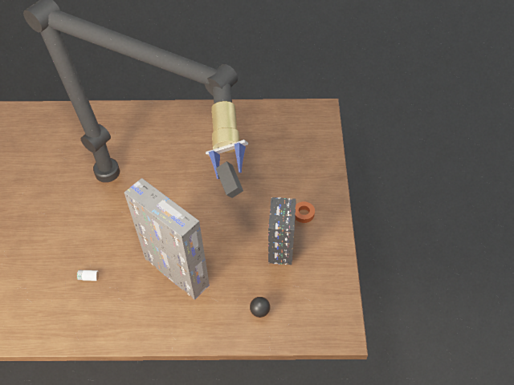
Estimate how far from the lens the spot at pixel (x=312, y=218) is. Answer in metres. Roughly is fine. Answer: It's roughly 1.7 m from the lens.
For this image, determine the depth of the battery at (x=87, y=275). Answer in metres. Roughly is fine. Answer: I'd say 1.6 m.
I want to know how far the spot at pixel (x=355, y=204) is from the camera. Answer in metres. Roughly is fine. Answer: Roughly 2.8 m.
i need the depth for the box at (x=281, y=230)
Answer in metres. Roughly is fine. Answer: About 1.5 m from the camera.
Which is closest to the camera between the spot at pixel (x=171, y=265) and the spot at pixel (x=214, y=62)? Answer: The spot at pixel (x=171, y=265) is the nearer one.
